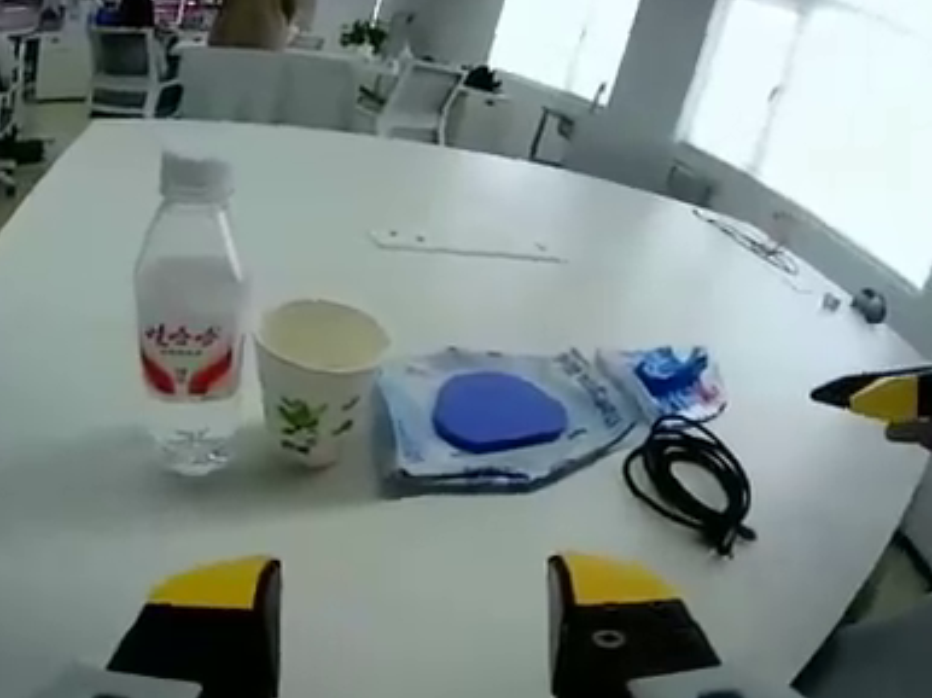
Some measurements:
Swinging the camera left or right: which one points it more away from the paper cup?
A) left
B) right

B)

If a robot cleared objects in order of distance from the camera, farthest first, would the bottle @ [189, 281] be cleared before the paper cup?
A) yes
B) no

B)

